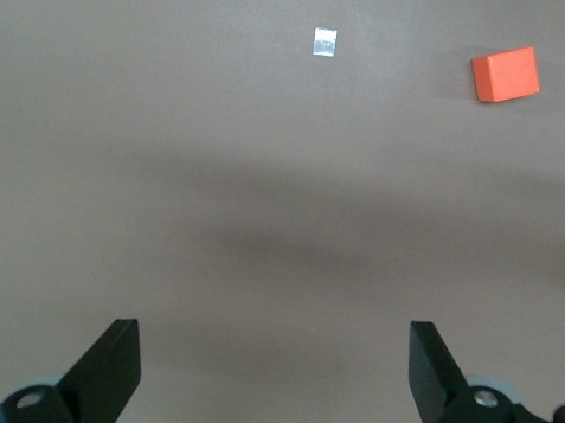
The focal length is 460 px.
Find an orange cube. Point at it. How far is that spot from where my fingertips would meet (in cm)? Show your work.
Where the fingertips would meet: at (275, 331), depth ≈ 16.4 cm
Orange cube: at (505, 75), depth ≈ 47.9 cm
Forward = object depth − fingertip depth = 47.9 − 16.4 = 31.5 cm
Right of the fingertips ≈ 22.0 cm
Down from the fingertips ≈ -14.9 cm
Straight-line distance = √(forward² + right² + down²) = √(31.5² + 22.0² + (-14.9)²) = 41.2 cm
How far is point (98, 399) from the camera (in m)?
0.12
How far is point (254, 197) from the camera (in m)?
0.55
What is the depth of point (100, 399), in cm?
12.3
